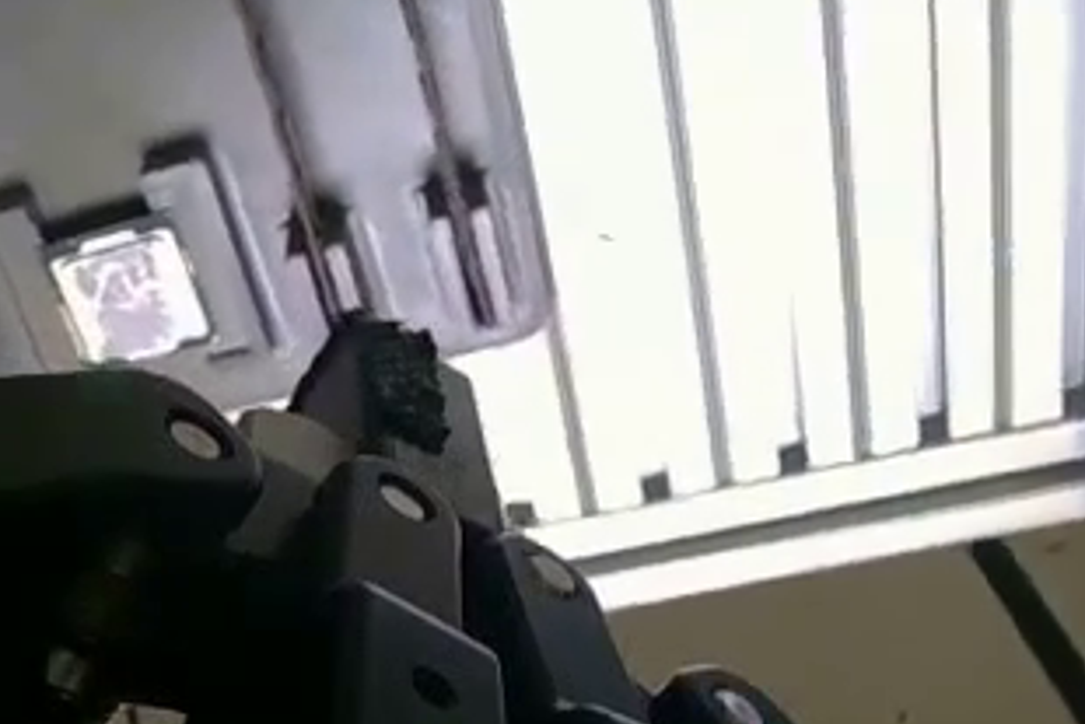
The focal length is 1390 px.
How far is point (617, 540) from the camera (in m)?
0.414
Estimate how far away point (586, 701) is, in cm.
10.5
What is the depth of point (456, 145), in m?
0.343
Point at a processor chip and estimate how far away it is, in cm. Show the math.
Position in the image: (134, 306)
Edges: (70, 316), (190, 276)
Apparent size = √((190 − 70)² + (316 − 276)²) = 126 px
Real size ≈ 3.3 cm
Distance = focal length × real size ÷ apparent size = 1390 × 3.3 ÷ 126 = 36.4 cm
